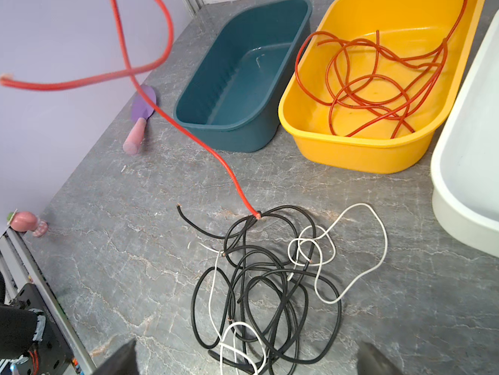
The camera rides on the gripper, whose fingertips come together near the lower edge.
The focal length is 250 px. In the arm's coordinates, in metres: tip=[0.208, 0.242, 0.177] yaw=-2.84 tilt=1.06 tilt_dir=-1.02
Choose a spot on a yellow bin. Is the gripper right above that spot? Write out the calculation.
Yellow bin: at (412, 23)
Spot straight below the gripper: (319, 366)
Offset right in the image ~ 0.183 m
Offset up in the image ~ 0.367 m
Image right, in the arm's axes = (cos(yaw), sin(yaw)) = (cos(-2.84), sin(-2.84)) = (-0.955, -0.297)
Image up, in the arm's axes = (-sin(yaw), cos(yaw)) = (0.297, -0.955)
Move = offset right * image right + offset up * image up = 0.183 * (-0.955, -0.297) + 0.367 * (0.297, -0.955) = (-0.066, -0.405) m
New position = tip + move = (0.208, 0.242) + (-0.066, -0.405) = (0.142, -0.163) m
Distance to move = sqrt((-0.066)**2 + (-0.405)**2) = 0.410 m
Lined up (within 0.02 m)? 0.410 >= 0.02, so no
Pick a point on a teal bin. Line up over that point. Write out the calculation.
Teal bin: at (226, 107)
Spot straight below the gripper: (319, 366)
Offset right in the image ~ -0.101 m
Offset up in the image ~ 0.370 m
Image right, in the arm's axes = (cos(yaw), sin(yaw)) = (cos(-2.84), sin(-2.84)) = (-0.955, -0.297)
Image up, in the arm's axes = (-sin(yaw), cos(yaw)) = (0.297, -0.955)
Move = offset right * image right + offset up * image up = -0.101 * (-0.955, -0.297) + 0.370 * (0.297, -0.955) = (0.206, -0.323) m
New position = tip + move = (0.208, 0.242) + (0.206, -0.323) = (0.414, -0.081) m
Distance to move = sqrt(0.206**2 + (-0.323)**2) = 0.383 m
Lined up to begin with (within 0.02 m)? 0.383 >= 0.02, so no
